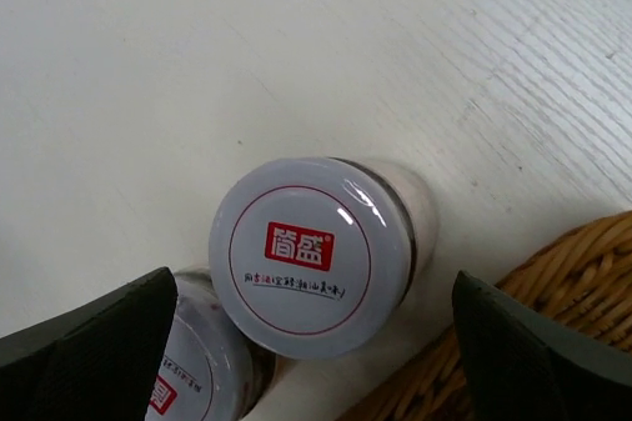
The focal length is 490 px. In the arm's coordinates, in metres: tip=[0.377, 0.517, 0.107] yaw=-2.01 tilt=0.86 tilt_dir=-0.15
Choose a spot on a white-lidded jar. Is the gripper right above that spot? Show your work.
White-lidded jar: pixel (321, 242)
Going straight down, the gripper lands at: (313, 279)
Gap right in the picture ≈ 0.006 m
Gap up in the picture ≈ 0.013 m
Picture right, in the arm's axes = (cos(yaw), sin(yaw)) = (cos(-2.01), sin(-2.01)) = (-0.425, -0.905)
Picture up, in the arm's axes = (-sin(yaw), cos(yaw)) = (0.905, -0.425)
Move = gap right * picture right + gap up * picture up = 0.006 * (-0.425, -0.905) + 0.013 * (0.905, -0.425) = (0.009, -0.011) m
New position = tip + move = (0.377, 0.517) + (0.009, -0.011) = (0.386, 0.506) m
Distance to move = sqrt(0.009^2 + (-0.011)^2) = 0.014 m
Lined up (within 0.02 m)? 0.014 < 0.02, so yes
